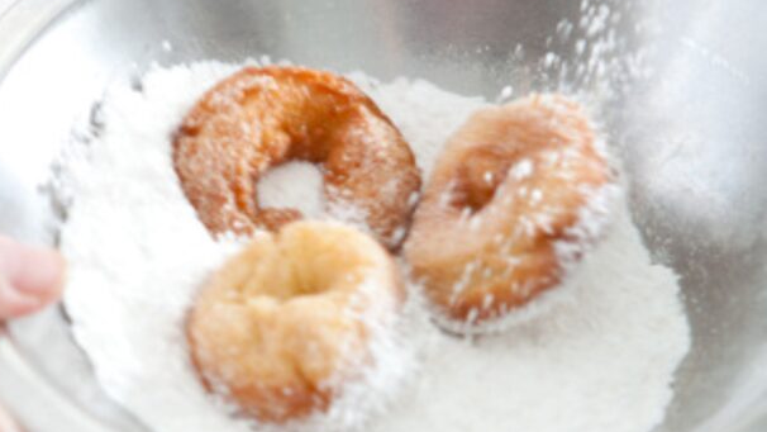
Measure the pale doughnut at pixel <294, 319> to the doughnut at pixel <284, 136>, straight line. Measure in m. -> 0.10
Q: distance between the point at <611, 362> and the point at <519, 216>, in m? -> 0.05
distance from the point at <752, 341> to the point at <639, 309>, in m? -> 0.04
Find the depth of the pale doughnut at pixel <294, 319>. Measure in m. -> 0.74
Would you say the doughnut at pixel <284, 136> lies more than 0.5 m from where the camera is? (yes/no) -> Yes.
